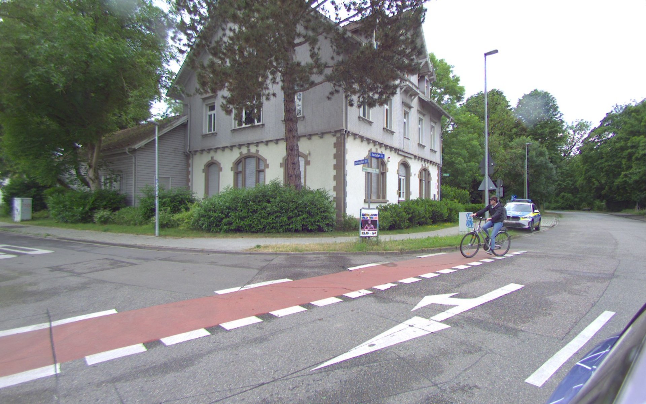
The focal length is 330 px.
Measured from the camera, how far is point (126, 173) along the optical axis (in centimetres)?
2180

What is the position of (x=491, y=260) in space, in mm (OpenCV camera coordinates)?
(4460, 1537, 8612)

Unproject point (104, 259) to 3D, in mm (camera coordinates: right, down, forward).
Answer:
(-5787, 1591, 9011)

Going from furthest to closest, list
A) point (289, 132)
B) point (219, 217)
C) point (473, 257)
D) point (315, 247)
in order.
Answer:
point (289, 132)
point (219, 217)
point (315, 247)
point (473, 257)

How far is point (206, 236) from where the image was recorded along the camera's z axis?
13040 mm

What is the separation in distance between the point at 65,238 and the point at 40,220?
1193 cm

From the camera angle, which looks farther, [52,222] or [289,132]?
[52,222]

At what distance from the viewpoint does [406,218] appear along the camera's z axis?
17.1m

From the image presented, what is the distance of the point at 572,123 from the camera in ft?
203

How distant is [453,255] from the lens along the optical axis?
951 cm

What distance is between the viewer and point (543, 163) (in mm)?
47621

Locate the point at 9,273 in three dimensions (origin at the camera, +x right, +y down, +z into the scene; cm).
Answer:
(-684, 161, 738)

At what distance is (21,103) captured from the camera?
16866mm

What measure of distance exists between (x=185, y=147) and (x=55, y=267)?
16727 millimetres

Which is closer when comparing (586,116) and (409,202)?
(409,202)

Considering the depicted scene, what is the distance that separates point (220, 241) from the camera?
11705 mm

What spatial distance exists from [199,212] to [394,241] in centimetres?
783

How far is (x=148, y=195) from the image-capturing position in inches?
699

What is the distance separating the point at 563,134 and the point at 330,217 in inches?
2268

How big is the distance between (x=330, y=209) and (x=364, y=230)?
372cm

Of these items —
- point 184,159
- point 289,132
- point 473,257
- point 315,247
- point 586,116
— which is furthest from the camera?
point 586,116

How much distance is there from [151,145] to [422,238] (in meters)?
18.3

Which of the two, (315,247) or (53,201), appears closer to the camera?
(315,247)
